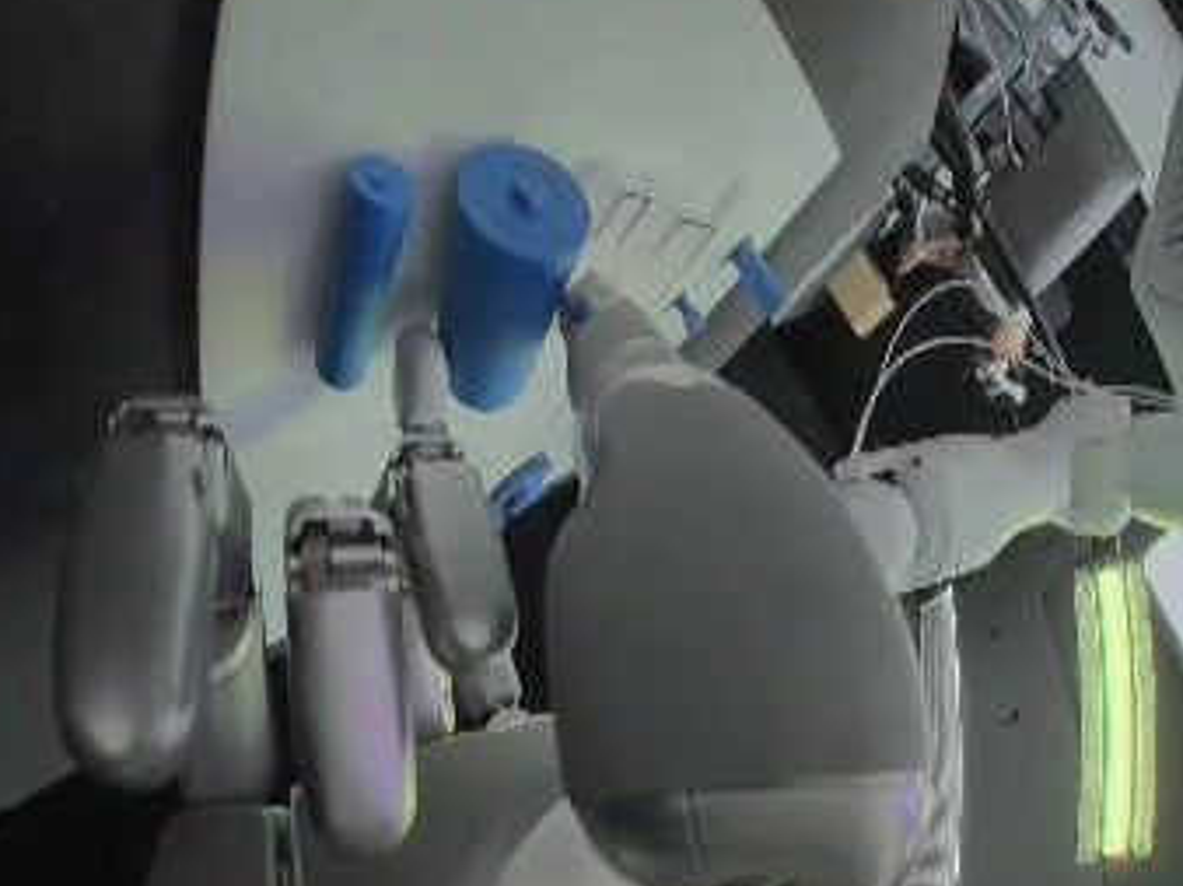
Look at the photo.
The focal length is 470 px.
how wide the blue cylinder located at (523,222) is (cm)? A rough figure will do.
approximately 3 cm
